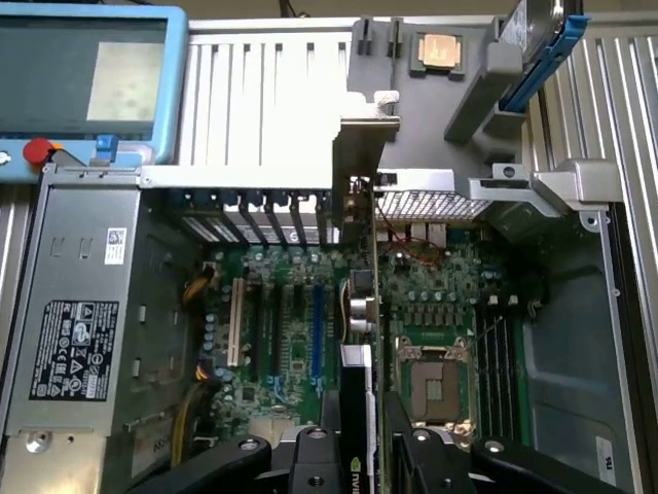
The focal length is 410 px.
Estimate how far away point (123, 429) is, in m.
0.27
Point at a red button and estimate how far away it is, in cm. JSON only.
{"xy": [37, 149], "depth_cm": 40.3}
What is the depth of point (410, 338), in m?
0.41
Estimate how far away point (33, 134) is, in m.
0.44
